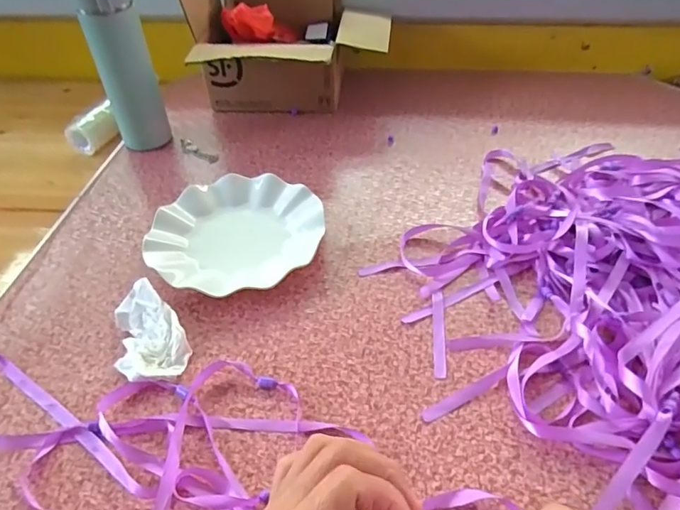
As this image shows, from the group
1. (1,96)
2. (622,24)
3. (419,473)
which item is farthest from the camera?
(1,96)

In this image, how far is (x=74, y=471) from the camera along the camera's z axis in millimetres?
355

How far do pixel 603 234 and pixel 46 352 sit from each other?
0.52 m

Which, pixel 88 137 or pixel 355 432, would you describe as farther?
pixel 88 137

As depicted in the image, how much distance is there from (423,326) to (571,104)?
501mm

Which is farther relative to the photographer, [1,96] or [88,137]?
[1,96]

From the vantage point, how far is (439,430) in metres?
0.37

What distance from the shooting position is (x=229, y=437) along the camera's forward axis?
1.217ft

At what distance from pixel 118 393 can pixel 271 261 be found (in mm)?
183

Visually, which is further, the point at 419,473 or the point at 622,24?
the point at 622,24

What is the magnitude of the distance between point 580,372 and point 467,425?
0.11 metres

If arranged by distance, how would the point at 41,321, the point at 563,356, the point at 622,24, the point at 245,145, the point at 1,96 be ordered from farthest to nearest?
the point at 1,96
the point at 622,24
the point at 245,145
the point at 41,321
the point at 563,356

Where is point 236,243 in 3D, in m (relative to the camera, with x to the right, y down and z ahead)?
(-0.111, -0.012, 0.517)

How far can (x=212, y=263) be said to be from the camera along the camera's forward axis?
0.50 metres

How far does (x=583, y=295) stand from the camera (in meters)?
0.43

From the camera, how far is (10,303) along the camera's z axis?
0.46 meters

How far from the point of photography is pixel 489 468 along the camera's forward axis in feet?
1.16

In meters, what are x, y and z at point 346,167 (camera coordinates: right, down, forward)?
(0.008, -0.114, 0.622)

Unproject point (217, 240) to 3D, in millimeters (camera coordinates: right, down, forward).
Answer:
(-133, -16, 521)

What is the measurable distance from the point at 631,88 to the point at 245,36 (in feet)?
1.99

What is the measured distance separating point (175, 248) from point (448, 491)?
0.34 metres

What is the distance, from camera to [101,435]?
367 mm

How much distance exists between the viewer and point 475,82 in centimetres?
79.5
